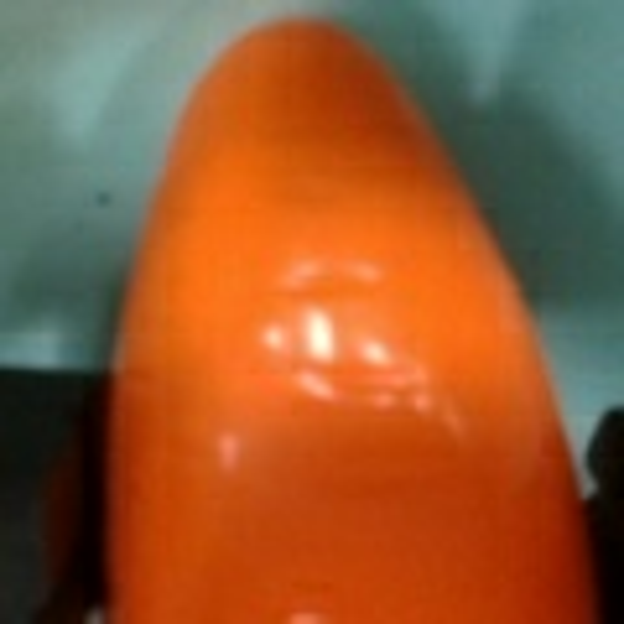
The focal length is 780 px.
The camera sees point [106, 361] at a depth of 7.0 cm.
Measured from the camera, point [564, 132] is 6.9 cm away.
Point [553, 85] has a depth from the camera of 6.7 cm.
